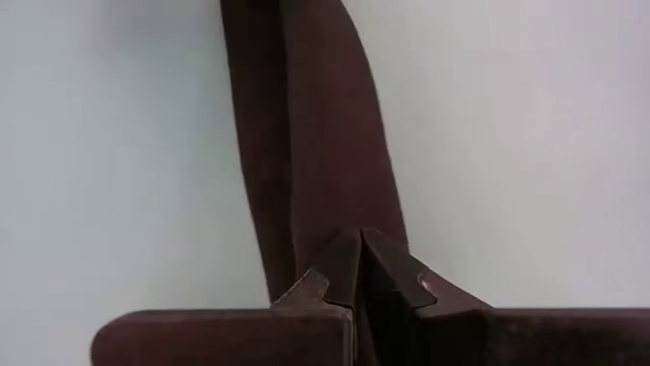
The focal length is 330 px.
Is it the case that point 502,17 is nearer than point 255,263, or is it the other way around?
point 255,263

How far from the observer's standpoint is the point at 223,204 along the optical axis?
0.165m

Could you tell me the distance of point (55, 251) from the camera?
150mm

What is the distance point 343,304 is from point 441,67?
0.612 ft

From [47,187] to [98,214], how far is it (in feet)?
0.095

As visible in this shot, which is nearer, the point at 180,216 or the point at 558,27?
the point at 180,216

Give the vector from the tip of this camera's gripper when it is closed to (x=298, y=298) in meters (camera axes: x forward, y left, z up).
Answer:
(-0.048, 0.016, -0.002)

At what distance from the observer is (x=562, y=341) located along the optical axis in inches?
1.43

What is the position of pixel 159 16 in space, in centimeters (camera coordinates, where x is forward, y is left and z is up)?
(19.6, 10.1, 10.2)

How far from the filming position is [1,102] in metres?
0.170

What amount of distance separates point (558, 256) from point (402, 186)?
91 mm

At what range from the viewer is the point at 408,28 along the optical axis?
0.212 meters

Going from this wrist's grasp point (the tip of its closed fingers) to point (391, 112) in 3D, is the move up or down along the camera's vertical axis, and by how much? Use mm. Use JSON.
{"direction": "up", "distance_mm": 62}

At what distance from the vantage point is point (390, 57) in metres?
0.204

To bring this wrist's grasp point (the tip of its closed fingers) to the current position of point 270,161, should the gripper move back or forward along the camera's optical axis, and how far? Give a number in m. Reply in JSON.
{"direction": "forward", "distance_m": 0.057}

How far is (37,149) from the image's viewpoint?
0.537ft

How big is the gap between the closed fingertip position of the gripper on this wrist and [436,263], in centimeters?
7.5

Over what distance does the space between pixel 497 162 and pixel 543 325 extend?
6.76 inches

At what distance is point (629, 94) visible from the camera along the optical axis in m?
0.212

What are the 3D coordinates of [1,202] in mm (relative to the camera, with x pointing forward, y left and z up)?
(154, 154, -8)

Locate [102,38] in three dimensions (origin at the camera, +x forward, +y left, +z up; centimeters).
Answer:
(18.8, 13.0, 8.5)

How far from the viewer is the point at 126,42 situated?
0.619ft

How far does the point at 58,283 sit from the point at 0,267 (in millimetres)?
26

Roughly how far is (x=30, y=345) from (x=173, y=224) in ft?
0.237

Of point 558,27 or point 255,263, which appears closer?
point 255,263
